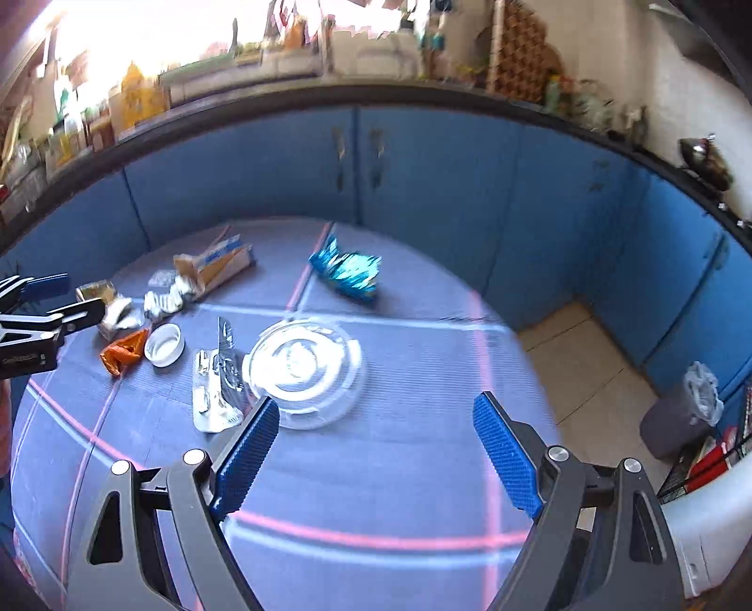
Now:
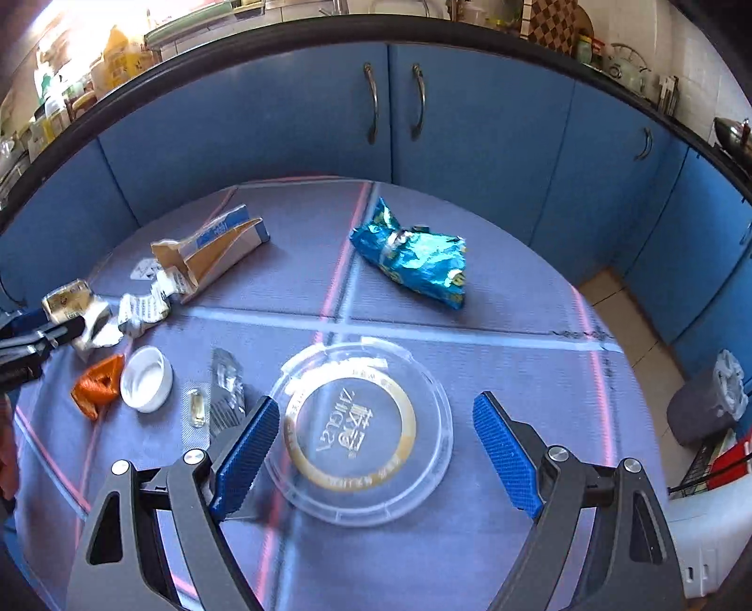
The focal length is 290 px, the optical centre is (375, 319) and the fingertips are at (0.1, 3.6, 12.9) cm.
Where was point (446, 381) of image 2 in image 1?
[361, 344]
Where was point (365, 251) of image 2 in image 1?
[317, 268]
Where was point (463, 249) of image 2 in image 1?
[378, 264]
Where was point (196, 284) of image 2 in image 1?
[203, 288]
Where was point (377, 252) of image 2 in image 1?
[323, 268]
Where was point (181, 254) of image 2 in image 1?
[194, 266]
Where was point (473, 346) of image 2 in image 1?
[382, 326]
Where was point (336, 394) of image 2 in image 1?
[291, 348]
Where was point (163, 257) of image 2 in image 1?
[181, 267]
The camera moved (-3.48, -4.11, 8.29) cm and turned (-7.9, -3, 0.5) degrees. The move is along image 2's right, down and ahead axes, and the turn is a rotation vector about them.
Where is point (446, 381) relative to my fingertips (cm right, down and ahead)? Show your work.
In image 1: (361, 344)
Lens distortion: small
With the camera's turn undone = (361, 344) rotated by (7.9, 3, -0.5) degrees = (376, 304)
Disparity in y = 304 − 381 = -77 px
Pixels from centre = 304 − 319 = -15 px
Depth = (focal length × move down − pixels from centre × move ahead) / disparity = (290 × (-4.11) − (-15) × 8.29) / (-77) = (-1191.9 − (-124.35)) / (-77) = -1067.55 / (-77) = 13.9 cm
Right of the camera ≈ 3.5 cm
Down from the camera ≈ 3.1 cm
From the fingertips = (right, down, depth) − fingertips = (3.5, 3.1, 13.9) − (0.1, 3.6, 12.9) = (3.4, -0.5, 1.0) cm
If I closed now, would that point be between the fingertips? maybe
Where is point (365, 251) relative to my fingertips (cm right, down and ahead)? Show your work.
In image 1: (317, 268)
Lens distortion: small
With the camera's turn undone = (317, 268) rotated by (7.9, 3, -0.5) degrees = (330, 227)
Disparity in x = 330 − 365 = -35 px
Pixels from centre = 330 − 375 = -45 px
Depth = (focal length × move right − pixels from centre × move ahead) / disparity = (290 × (-3.48) − (-45) × 8.29) / (-35) = (-1009.2 − (-373.05)) / (-35) = -636.15 / (-35) = 18.2 cm
Right of the camera = (x − centre x) × depth / focal length = (365 − 375) × 18.2 / 290 = -0.6 cm
Down from the camera = (y − centre y) × depth / focal length = (251 − 319) × 18.2 / 290 = -4.3 cm
From the fingertips = (right, down, depth) − fingertips = (-0.6, -4.3, 18.2) − (0.1, 3.6, 12.9) = (-0.7, -7.9, 5.3) cm
If I closed now, would that point be between the fingertips? no
